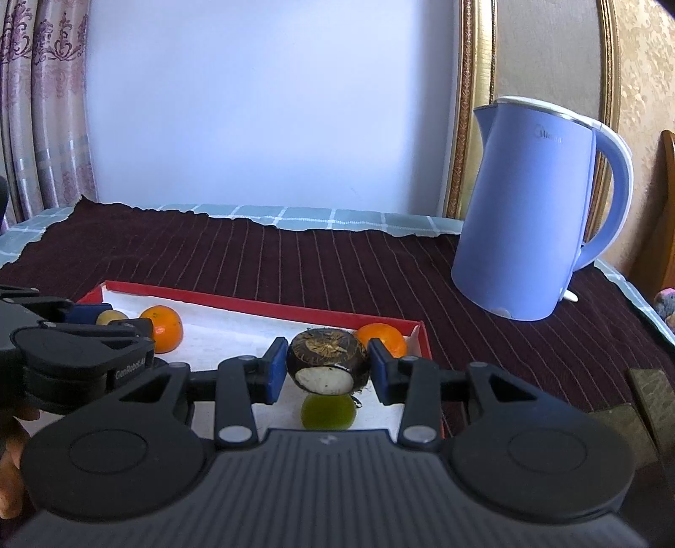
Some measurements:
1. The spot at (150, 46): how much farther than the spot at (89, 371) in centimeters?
I'd say 55.8 cm.
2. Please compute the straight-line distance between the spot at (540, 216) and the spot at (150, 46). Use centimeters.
The distance is about 103.3 cm.
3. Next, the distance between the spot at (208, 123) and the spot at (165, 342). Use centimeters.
Around 71.8 cm.
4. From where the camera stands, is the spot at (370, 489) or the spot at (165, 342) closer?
The spot at (370, 489), it seems.
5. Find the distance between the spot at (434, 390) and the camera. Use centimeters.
About 7.4 cm.
